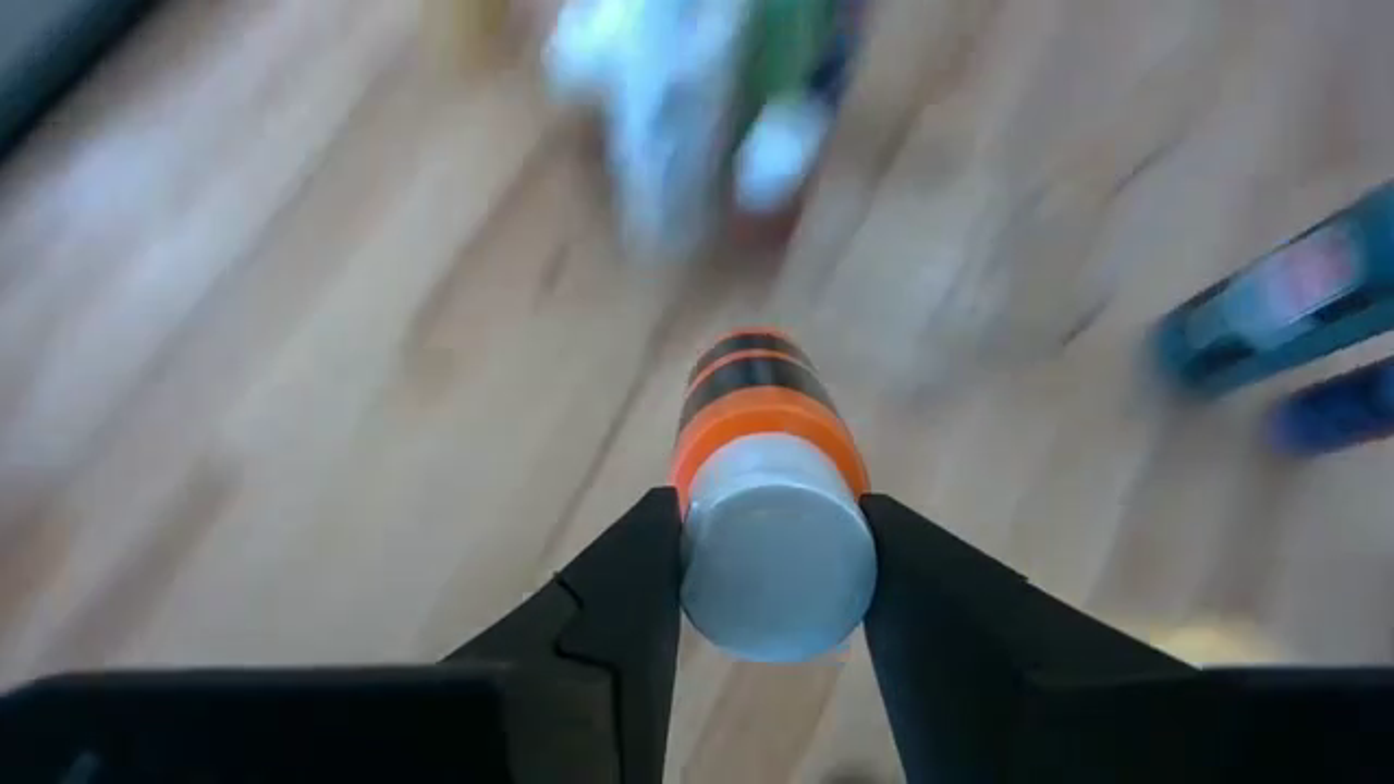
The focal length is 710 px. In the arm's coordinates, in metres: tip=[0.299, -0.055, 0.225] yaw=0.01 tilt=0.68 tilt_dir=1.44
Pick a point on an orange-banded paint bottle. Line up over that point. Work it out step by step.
Orange-banded paint bottle: at (767, 458)
Spot straight below the gripper: (768, 521)
Offset right in the picture ≈ -0.002 m
Offset up in the picture ≈ 0.006 m
Picture right, in the arm's axes = (cos(yaw), sin(yaw)) = (cos(0.01), sin(0.01)) = (1.000, 0.010)
Picture up, in the arm's axes = (-sin(yaw), cos(yaw)) = (-0.010, 1.000)
Move = offset right · picture right + offset up · picture up = -0.002 · (1.000, 0.010) + 0.006 · (-0.010, 1.000) = (-0.002, 0.006) m
Goal = tip + move = (0.299, -0.055) + (-0.002, 0.006) = (0.297, -0.049) m
Length of the move = √((-0.002)² + 0.006²) = 0.006 m
Lined up before the move (within 0.02 m)? 0.006 < 0.02, so yes
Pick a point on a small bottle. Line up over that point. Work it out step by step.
Small bottle: at (1334, 417)
Spot straight below the gripper: (768, 521)
Offset right in the picture ≈ 0.298 m
Offset up in the picture ≈ 0.077 m
Picture right, in the arm's axes = (cos(yaw), sin(yaw)) = (cos(0.01), sin(0.01)) = (1.000, 0.010)
Picture up, in the arm's axes = (-sin(yaw), cos(yaw)) = (-0.010, 1.000)
Move = offset right · picture right + offset up · picture up = 0.298 · (1.000, 0.010) + 0.077 · (-0.010, 1.000) = (0.297, 0.080) m
Goal = tip + move = (0.299, -0.055) + (0.297, 0.080) = (0.596, 0.025) m
Length of the move = √(0.297² + 0.080²) = 0.308 m
Lined up before the move (within 0.02 m)? 0.308 ≥ 0.02, so no
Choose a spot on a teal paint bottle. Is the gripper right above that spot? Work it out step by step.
Teal paint bottle: at (1303, 303)
Spot straight below the gripper: (768, 521)
Offset right in the picture ≈ 0.239 m
Offset up in the picture ≈ 0.106 m
Picture right, in the arm's axes = (cos(yaw), sin(yaw)) = (cos(0.01), sin(0.01)) = (1.000, 0.010)
Picture up, in the arm's axes = (-sin(yaw), cos(yaw)) = (-0.010, 1.000)
Move = offset right · picture right + offset up · picture up = 0.239 · (1.000, 0.010) + 0.106 · (-0.010, 1.000) = (0.238, 0.108) m
Goal = tip + move = (0.299, -0.055) + (0.238, 0.108) = (0.537, 0.053) m
Length of the move = √(0.238² + 0.108²) = 0.261 m
Lined up (within 0.02 m)? 0.261 ≥ 0.02, so no
